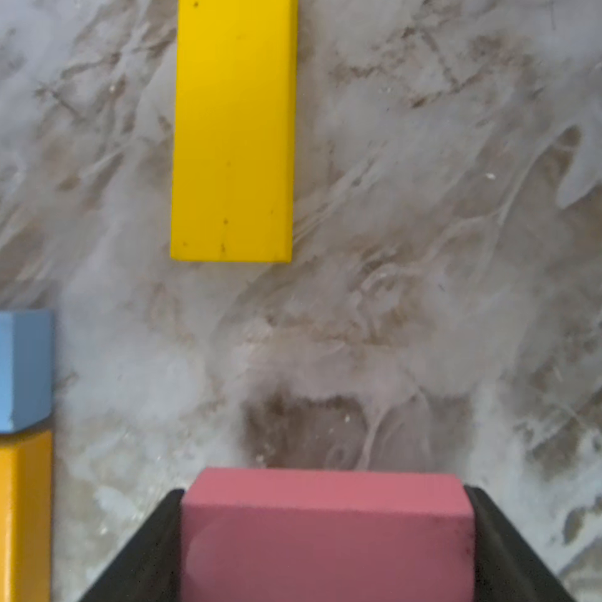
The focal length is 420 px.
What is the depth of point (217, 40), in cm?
10.8
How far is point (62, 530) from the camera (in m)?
0.120
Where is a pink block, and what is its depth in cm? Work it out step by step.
Position in the image: (333, 559)
Opposite edges: (183, 555), (473, 563)
Apparent span = √((473 − 183)² + (563 − 555)²) = 290 px
Actual span ≈ 5.7 cm
Depth = focal length × actual span / apparent span = 420 × 5.7 / 290 = 8.3 cm
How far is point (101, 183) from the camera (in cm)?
12.3
